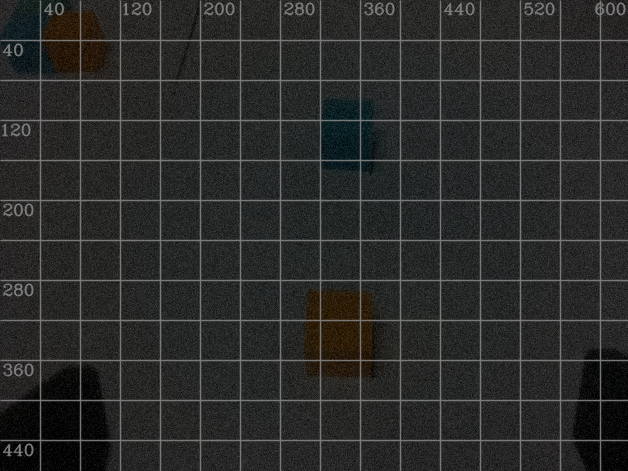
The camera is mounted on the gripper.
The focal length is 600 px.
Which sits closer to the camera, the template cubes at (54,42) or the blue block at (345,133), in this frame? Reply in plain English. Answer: The blue block is nearer.
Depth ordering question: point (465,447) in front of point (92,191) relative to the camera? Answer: Yes.
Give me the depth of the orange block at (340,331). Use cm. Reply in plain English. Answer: 35.9 cm, roughly.
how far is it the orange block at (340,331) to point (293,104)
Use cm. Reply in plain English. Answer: About 26.0 cm apart.
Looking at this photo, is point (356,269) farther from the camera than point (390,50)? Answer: No.
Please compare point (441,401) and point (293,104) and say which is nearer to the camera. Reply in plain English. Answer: Point (441,401).
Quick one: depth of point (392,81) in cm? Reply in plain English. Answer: About 56.4 cm from the camera.
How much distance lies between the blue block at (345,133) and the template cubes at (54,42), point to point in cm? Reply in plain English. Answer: Close to 29.5 cm.
